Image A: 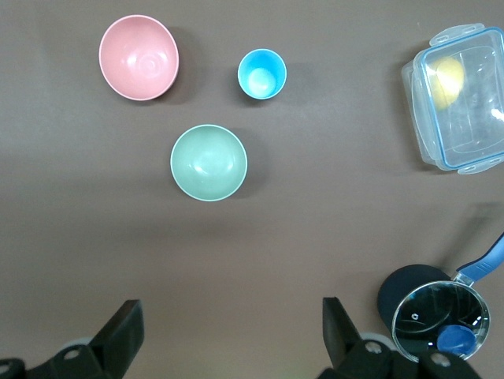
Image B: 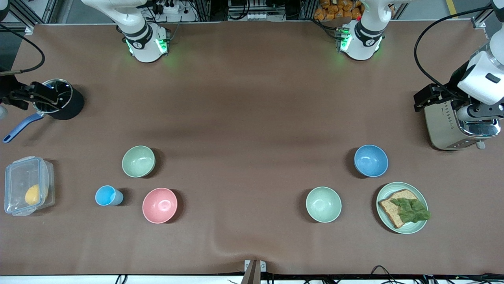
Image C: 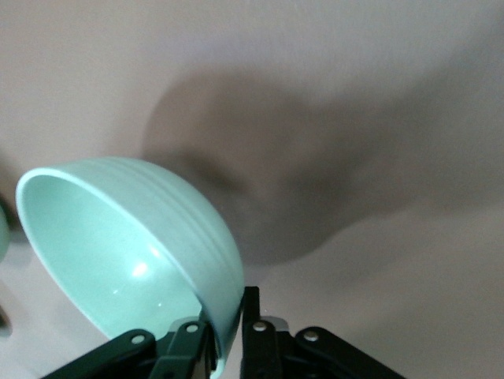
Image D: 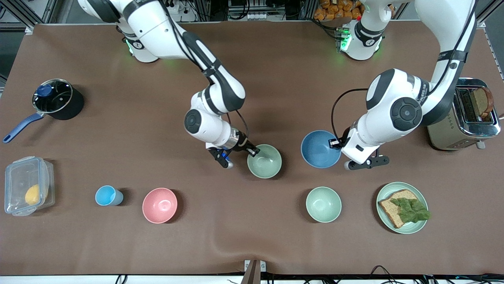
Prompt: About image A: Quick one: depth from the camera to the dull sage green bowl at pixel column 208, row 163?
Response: The estimated depth of the dull sage green bowl at pixel column 208, row 163 from the camera is 0.576 meters.

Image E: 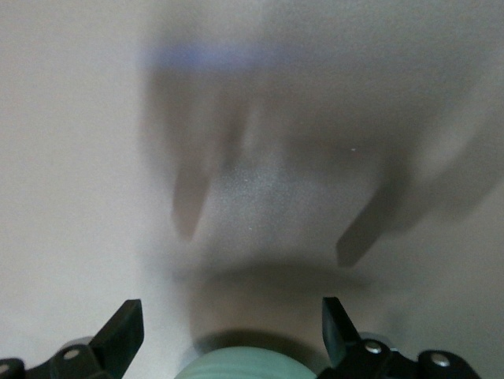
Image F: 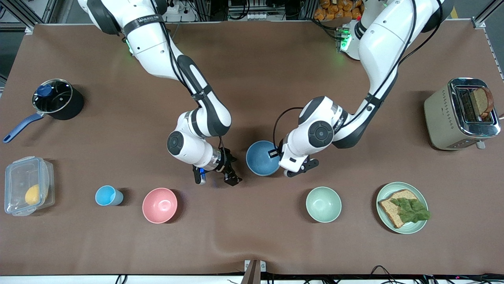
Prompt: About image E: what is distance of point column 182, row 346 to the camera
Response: Point column 182, row 346 has a depth from the camera of 0.233 meters.

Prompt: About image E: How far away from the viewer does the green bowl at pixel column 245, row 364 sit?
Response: In camera coordinates, the green bowl at pixel column 245, row 364 has a depth of 0.183 meters.

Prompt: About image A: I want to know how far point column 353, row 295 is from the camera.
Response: Relative to the camera, point column 353, row 295 sits at a depth of 0.628 meters.

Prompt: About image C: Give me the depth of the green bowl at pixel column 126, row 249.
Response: The green bowl at pixel column 126, row 249 lies at roughly 0.194 meters from the camera.

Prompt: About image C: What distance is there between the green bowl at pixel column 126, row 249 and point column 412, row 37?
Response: From the green bowl at pixel column 126, row 249 to point column 412, row 37 it is 0.193 meters.

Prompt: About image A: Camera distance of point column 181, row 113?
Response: The distance between the lens and point column 181, row 113 is 0.575 meters.

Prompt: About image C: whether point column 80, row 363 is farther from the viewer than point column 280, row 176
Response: no

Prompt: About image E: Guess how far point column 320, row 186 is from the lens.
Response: Point column 320, row 186 appears at a camera distance of 0.140 meters.

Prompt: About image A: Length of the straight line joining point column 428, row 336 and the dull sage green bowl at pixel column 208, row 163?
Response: A straight line from point column 428, row 336 to the dull sage green bowl at pixel column 208, row 163 would be 0.521 meters long.

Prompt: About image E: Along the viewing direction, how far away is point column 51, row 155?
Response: The distance between the camera and point column 51, row 155 comes out to 0.156 meters.

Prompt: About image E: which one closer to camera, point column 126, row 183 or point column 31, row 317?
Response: Between point column 126, row 183 and point column 31, row 317, the one more in the foreground is point column 126, row 183.

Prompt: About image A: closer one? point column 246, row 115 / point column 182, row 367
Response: Between point column 246, row 115 and point column 182, row 367, the lens is nearest to point column 246, row 115.

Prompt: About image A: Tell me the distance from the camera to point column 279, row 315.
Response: Relative to the camera, point column 279, row 315 sits at a depth of 0.639 meters.

